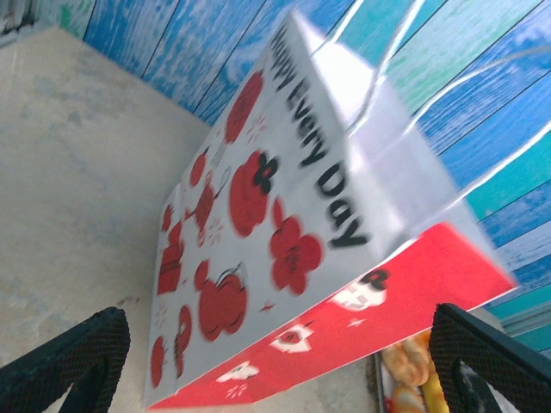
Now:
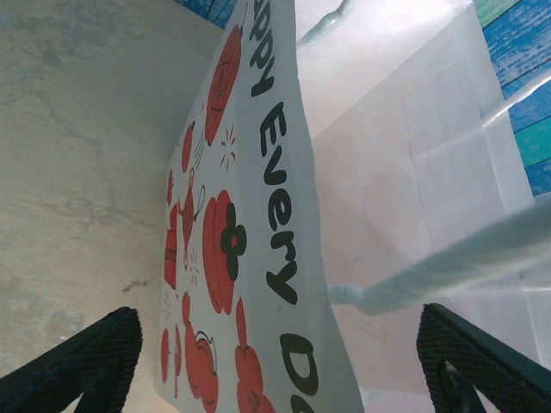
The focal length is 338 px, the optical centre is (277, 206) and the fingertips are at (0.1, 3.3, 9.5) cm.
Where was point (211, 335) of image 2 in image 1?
[239, 261]
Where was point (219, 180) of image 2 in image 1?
[246, 151]
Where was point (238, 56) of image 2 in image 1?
[261, 82]
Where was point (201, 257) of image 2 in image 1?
[225, 213]
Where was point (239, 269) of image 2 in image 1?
[273, 183]
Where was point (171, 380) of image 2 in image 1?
[169, 371]
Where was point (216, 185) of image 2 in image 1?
[244, 156]
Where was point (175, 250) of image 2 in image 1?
[178, 255]
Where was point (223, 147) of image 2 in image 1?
[250, 132]
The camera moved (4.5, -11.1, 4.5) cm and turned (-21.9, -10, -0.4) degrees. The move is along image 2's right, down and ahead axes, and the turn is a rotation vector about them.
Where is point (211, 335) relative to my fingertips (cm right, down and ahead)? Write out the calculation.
In image 1: (239, 261)
Lens distortion: small
With the camera's turn undone = (239, 261) rotated by (21.9, 10, 0.4) degrees = (299, 130)
Shift in y = 130 - 335 = -205 px
Pixels from centre = 130 - 206 = -76 px
Depth = (focal length × move down - pixels from centre × move ahead) / shift = (338 × (-11.1) - (-76) × 4.5) / (-205) = (-3751.8 - (-342)) / (-205) = -3409.8 / (-205) = 16.6 cm
Right of the camera = (x - centre x) × depth / focal length = (211 - 277) × 16.6 / 338 = -3.2 cm
Down from the camera = (y - centre y) × depth / focal length = (335 - 206) × 16.6 / 338 = 6.3 cm
Offset = (right, down, depth) - fingertips = (-3.2, 6.3, 16.6) - (0.1, 3.3, 9.5) = (-3.3, 3.0, 7.1) cm
Between the fingers? no
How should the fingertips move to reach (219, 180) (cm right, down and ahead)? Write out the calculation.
In image 1: (246, 151)
Lens distortion: small
With the camera's turn undone = (246, 151) rotated by (21.9, 10, 0.4) degrees = (307, 2)
Shift in y = 2 - 180 = -178 px
Pixels from centre = 2 - 206 = -204 px
Depth = (focal length × move down - pixels from centre × move ahead) / shift = (338 × (-11.1) - (-204) × 4.5) / (-178) = (-3751.8 - (-918)) / (-178) = -2833.8 / (-178) = 15.9 cm
Right of the camera = (x - centre x) × depth / focal length = (219 - 277) × 15.9 / 338 = -2.7 cm
Down from the camera = (y - centre y) × depth / focal length = (180 - 206) × 15.9 / 338 = -1.2 cm
Offset = (right, down, depth) - fingertips = (-2.7, -1.2, 15.9) - (0.1, 3.3, 9.5) = (-2.8, -4.5, 6.4) cm
Between the fingers? no
